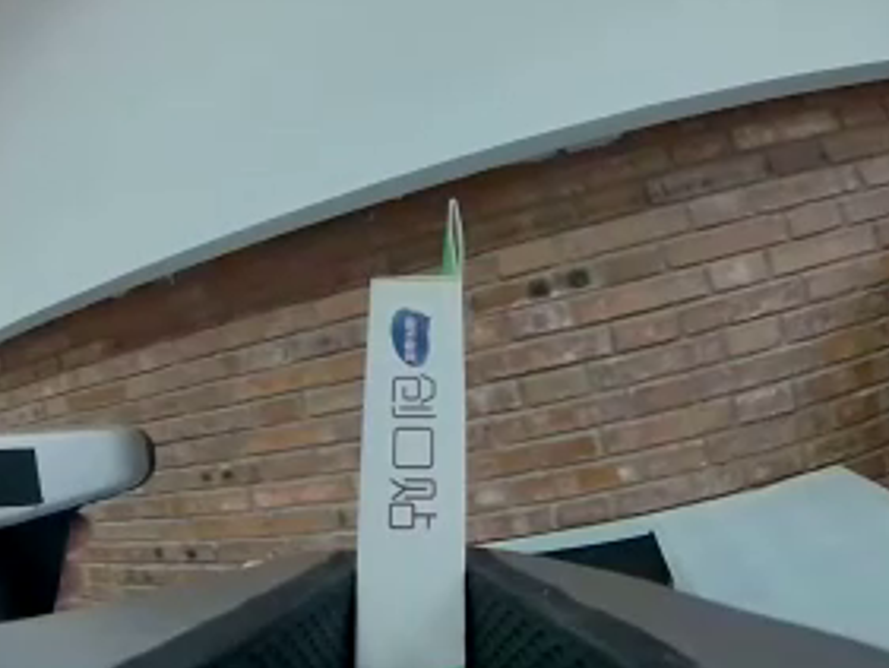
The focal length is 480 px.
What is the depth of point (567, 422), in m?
0.805
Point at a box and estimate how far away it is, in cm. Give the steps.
Pixel: (406, 590)
Opposite edges: (362, 500), (463, 500)
Size in pixels = 463 - 362 = 101 px
Physical size ≈ 2.2 cm
Distance from the camera = focal length * physical size / size in pixels = 480 * 2.2 / 101 = 10.5 cm
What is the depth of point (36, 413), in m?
1.120
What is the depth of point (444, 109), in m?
0.727
